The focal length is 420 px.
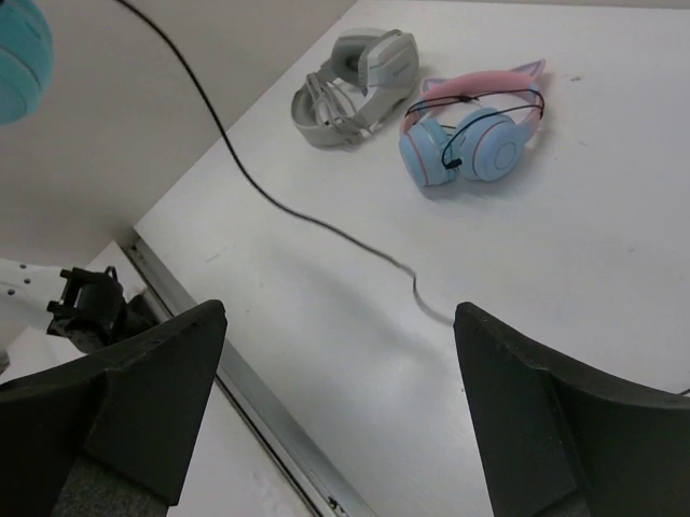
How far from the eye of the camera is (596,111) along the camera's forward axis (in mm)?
504

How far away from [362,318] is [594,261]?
248 millimetres

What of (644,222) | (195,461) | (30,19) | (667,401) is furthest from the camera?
(195,461)

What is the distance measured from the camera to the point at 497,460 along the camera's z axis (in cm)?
10.5

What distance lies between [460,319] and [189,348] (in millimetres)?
85

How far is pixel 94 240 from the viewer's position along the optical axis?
781mm

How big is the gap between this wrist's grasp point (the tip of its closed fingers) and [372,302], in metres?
0.350

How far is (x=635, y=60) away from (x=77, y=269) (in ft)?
2.413

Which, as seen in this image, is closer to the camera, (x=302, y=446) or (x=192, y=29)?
(x=302, y=446)

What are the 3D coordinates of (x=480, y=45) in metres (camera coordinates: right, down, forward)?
(0.199, -0.332, 0.664)

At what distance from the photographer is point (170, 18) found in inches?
28.16

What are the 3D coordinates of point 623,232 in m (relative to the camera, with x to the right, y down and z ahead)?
(0.266, -0.023, 0.415)

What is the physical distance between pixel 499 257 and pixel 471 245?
3.7cm

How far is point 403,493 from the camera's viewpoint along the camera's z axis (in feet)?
1.231

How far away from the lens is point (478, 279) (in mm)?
455

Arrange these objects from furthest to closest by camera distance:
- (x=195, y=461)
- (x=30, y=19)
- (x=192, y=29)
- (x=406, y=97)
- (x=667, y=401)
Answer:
(x=192, y=29) > (x=406, y=97) > (x=195, y=461) > (x=30, y=19) > (x=667, y=401)

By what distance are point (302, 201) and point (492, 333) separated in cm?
55.7

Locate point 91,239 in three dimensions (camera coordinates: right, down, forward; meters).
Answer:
(-0.488, -0.029, 0.777)

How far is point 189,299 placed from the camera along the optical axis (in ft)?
2.117

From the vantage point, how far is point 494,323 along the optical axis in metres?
0.118

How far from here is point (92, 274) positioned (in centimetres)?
51.8

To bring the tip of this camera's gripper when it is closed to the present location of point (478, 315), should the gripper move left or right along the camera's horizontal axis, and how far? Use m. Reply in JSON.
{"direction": "right", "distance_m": 0.043}

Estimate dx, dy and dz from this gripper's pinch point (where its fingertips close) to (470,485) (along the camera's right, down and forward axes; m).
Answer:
(0.104, 0.176, 0.207)

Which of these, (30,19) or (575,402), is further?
(30,19)

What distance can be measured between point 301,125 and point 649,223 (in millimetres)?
498

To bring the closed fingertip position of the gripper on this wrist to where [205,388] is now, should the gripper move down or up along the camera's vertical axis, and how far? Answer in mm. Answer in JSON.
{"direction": "down", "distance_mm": 22}

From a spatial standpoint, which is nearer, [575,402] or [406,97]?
[575,402]
